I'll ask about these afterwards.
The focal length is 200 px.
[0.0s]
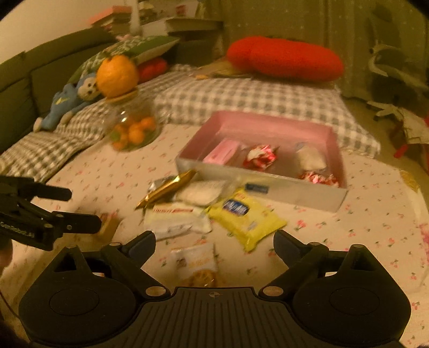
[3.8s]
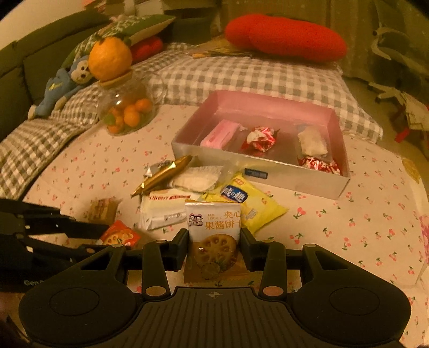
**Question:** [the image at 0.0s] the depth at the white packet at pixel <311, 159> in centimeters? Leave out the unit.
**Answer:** 29.1

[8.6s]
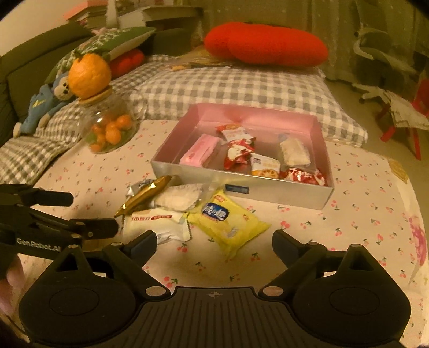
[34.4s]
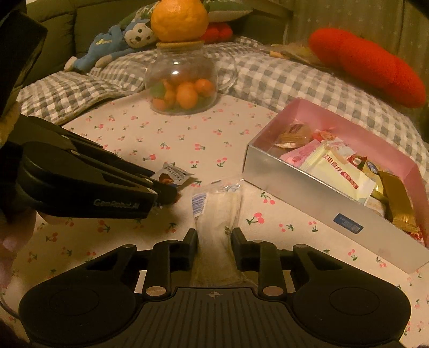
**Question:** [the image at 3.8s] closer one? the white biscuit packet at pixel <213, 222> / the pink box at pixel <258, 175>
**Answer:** white biscuit packet

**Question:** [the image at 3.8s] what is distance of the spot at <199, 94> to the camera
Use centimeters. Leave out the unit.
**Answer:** 42.3

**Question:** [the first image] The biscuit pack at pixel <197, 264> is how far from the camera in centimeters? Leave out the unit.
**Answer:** 19.9

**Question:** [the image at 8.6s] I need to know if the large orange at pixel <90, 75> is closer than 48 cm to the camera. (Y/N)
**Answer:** Y

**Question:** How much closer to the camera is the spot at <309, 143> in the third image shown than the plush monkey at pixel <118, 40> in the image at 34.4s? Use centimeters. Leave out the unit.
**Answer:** 8.9

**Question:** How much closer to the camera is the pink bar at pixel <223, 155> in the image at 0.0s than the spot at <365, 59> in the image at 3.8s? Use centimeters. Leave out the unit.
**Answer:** 87.2

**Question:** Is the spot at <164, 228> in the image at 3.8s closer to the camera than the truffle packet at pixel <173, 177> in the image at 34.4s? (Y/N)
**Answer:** N

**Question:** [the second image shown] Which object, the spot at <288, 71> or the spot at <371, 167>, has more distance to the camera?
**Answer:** spot at <288, 71>

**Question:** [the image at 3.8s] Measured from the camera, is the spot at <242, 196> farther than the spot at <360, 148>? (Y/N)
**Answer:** N

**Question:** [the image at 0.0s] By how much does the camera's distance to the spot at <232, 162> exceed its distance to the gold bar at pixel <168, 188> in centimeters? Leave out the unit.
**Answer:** 8.1

